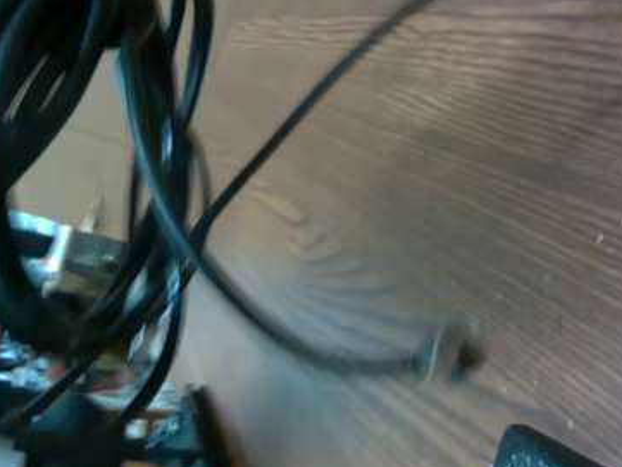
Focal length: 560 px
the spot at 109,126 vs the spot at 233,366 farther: the spot at 109,126
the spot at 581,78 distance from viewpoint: 10.5in
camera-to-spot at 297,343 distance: 16.1in
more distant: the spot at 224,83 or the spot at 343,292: the spot at 224,83
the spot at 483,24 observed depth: 13.2in
